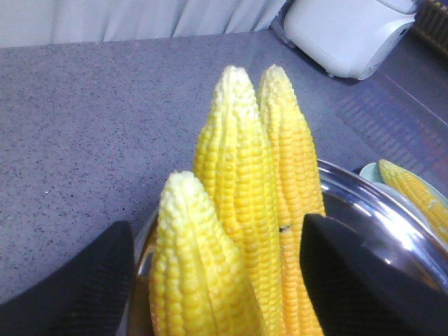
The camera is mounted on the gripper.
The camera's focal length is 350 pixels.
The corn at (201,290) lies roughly 23 millimetres from the fingertips.
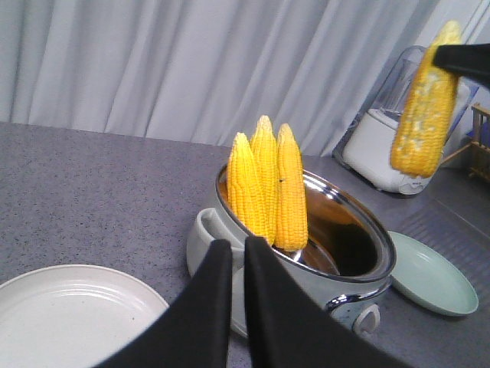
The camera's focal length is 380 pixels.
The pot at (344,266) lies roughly 444 millimetres from the fingertips.
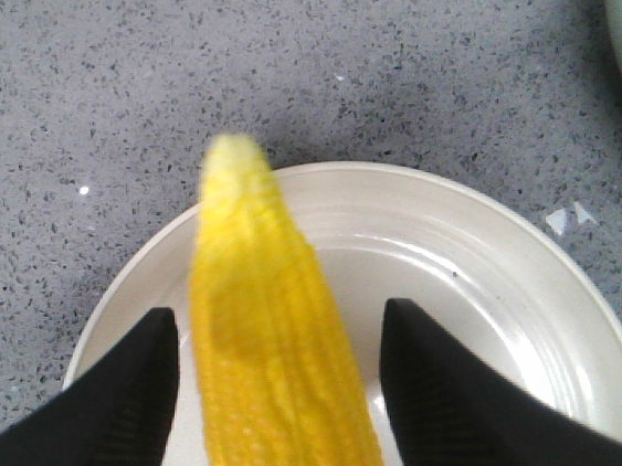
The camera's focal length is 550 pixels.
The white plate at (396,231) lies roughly 97 millimetres from the fingertips.
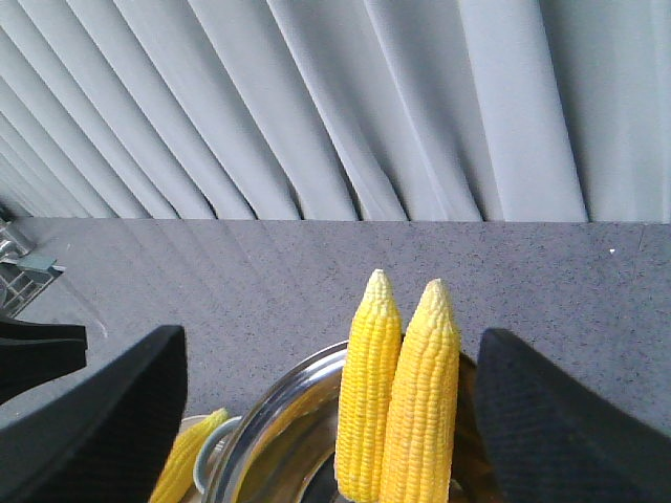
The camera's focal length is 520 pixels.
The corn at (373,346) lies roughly 273 millimetres from the fingertips.
